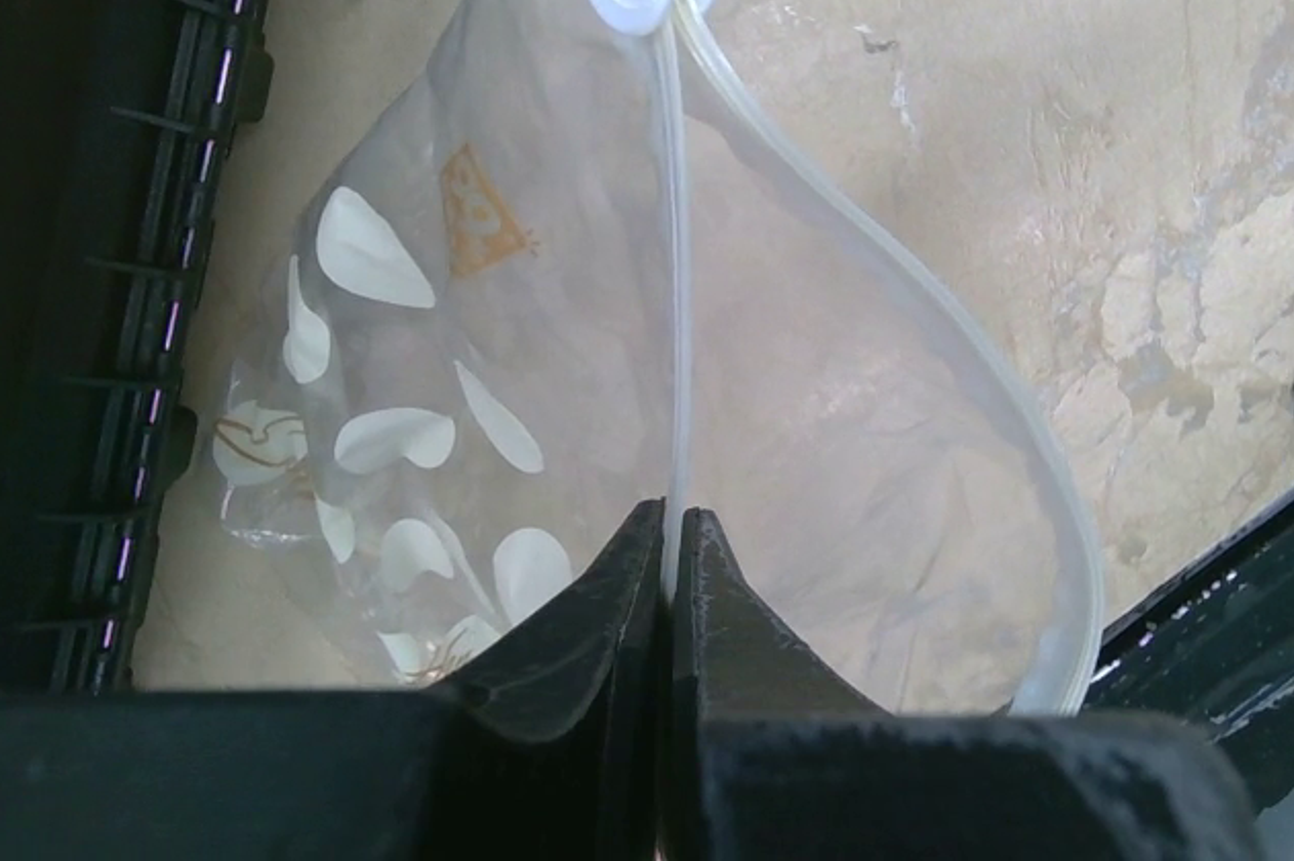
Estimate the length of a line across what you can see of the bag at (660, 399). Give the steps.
Real span ≈ 25.0 cm
Endpoints: (328, 618), (897, 243)
Span in pixels = √((897 − 328)² + (618 − 243)²) = 681 px
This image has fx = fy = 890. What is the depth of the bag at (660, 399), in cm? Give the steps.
Depth = focal length × real span ÷ span in pixels = 890 × 25.0 ÷ 681 = 32.7 cm
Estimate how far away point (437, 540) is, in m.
0.33
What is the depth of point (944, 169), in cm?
32.8
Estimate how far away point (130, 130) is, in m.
0.17
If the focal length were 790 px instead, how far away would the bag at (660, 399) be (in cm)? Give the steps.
Depth = focal length × real span ÷ span in pixels = 790 × 25.0 ÷ 681 = 29.0 cm
